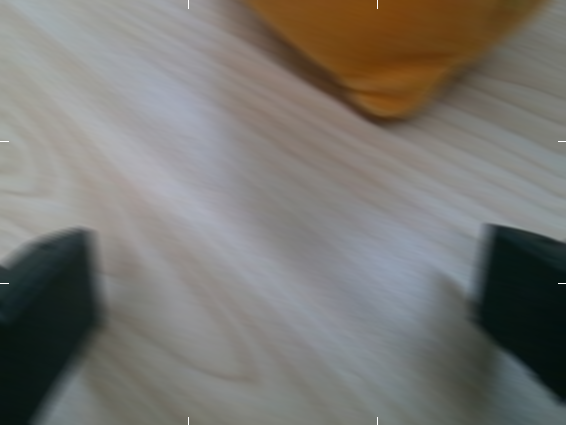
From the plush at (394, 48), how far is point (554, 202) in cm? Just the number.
6.4
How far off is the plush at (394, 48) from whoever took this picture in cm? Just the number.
10.3
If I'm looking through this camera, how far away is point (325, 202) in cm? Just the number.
11.4
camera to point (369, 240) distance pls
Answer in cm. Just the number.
10.9
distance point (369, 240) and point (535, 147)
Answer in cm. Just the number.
6.3
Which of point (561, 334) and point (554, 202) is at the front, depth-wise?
point (561, 334)
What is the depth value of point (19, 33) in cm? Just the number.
13.6
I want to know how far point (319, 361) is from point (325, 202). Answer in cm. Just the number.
4.3
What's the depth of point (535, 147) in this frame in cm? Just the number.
12.8
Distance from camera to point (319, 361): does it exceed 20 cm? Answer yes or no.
No.
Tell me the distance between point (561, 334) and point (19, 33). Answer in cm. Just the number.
17.8
